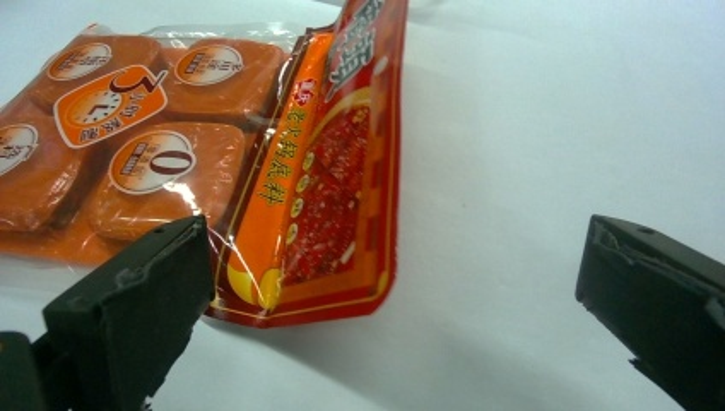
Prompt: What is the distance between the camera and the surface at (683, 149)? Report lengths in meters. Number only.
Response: 0.177

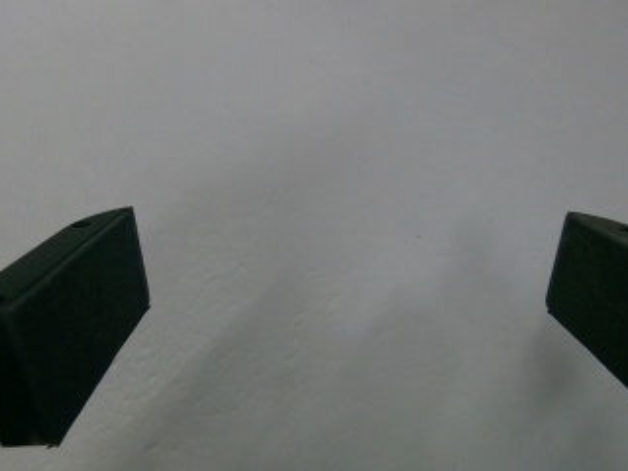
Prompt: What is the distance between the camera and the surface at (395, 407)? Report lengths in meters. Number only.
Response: 0.109

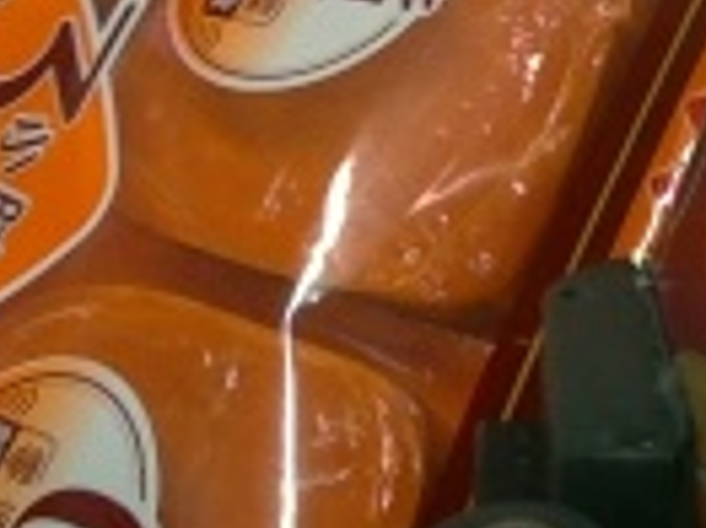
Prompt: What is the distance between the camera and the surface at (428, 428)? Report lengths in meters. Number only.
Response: 0.123

